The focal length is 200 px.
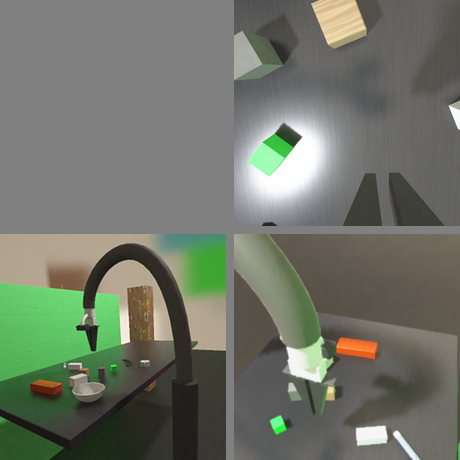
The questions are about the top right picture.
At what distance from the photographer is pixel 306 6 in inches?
7.50

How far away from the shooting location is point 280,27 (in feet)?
0.65

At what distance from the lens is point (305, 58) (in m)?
0.20

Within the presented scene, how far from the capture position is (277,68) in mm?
206

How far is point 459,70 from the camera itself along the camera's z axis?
0.19m

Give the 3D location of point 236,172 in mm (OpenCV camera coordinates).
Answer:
(-120, 65, 235)

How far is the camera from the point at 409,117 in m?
0.20

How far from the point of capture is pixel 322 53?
198mm

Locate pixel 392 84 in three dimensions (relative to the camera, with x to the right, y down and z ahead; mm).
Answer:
(46, -29, 198)

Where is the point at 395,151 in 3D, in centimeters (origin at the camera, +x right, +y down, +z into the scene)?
(5.3, 4.1, 21.3)

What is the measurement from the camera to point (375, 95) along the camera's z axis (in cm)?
20.2

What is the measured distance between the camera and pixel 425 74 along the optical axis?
0.631 feet

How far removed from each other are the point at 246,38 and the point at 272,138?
0.10 meters

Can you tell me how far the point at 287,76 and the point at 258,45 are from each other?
0.135 feet
